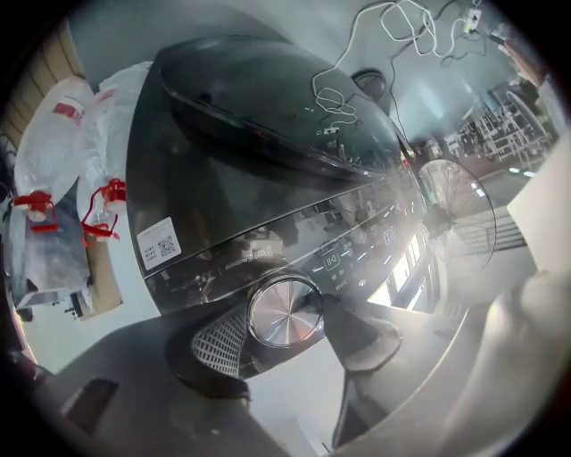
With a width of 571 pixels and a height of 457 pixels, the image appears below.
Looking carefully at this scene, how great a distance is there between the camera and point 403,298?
67.94 inches

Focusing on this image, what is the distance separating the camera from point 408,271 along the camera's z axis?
1.973 metres

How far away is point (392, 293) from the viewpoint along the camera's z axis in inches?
67.08

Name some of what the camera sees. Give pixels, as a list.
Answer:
- round metal dial (285, 311)
